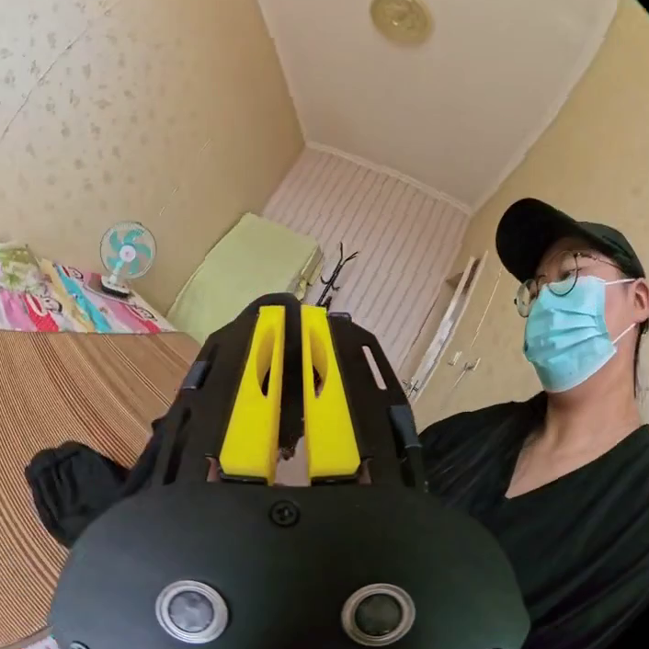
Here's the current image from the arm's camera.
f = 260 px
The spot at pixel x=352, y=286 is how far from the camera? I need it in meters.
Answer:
~2.393 m
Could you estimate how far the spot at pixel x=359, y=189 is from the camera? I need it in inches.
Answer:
~96.9 in
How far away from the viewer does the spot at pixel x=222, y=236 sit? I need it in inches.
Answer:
~86.0 in
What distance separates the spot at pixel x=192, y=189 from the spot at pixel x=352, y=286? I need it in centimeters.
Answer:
~160.3 cm
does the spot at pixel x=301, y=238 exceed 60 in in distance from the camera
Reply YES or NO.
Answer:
YES
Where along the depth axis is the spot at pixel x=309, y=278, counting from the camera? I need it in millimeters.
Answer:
~2353 mm
